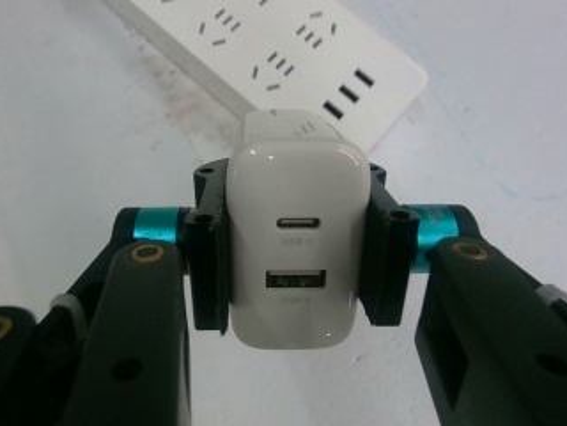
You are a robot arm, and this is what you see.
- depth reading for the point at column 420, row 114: 25.7 cm
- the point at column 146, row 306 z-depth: 5.9 cm
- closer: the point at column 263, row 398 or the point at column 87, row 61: The point at column 263, row 398
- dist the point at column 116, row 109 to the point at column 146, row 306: 21.0 cm
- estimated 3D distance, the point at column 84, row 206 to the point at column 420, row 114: 21.9 cm
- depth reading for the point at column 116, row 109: 23.5 cm
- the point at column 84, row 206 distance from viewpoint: 21.9 cm
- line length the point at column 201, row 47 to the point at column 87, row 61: 8.3 cm
